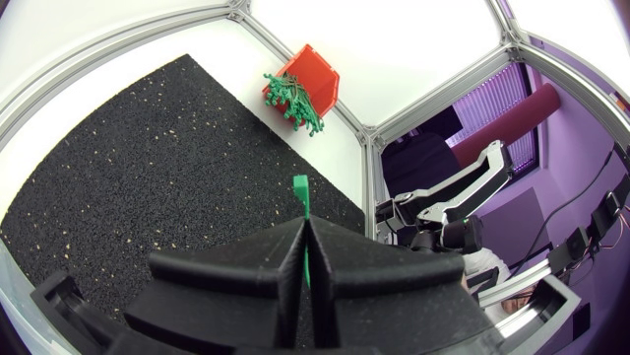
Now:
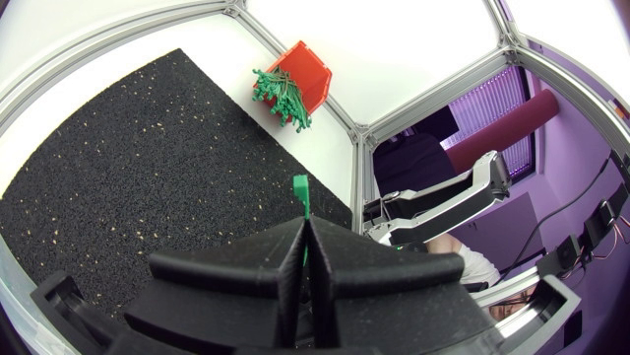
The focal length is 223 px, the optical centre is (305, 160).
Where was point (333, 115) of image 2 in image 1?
[341, 118]
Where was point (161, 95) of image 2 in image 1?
[172, 101]
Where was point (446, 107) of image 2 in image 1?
[451, 106]
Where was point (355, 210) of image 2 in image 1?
[368, 212]
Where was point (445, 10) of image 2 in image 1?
[448, 9]
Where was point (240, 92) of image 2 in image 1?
[251, 97]
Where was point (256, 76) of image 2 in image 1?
[267, 80]
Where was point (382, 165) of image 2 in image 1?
[390, 165]
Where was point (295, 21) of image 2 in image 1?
[300, 24]
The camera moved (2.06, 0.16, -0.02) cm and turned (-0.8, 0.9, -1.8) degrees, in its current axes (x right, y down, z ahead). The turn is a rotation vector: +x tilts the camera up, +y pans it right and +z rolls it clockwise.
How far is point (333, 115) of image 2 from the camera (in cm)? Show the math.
In image 1: (341, 118)
Lens distortion: small
With the camera's turn undone = (341, 118) rotated by (0.8, -0.9, 1.8) degrees = (339, 116)
Parallax in x = 339 - 333 = 6 px, too small to triangulate
Estimated depth ≈ 81.9 cm
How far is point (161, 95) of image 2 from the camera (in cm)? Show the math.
In image 1: (172, 101)
Lens distortion: too large to triangulate
Estimated depth ≈ 30.7 cm
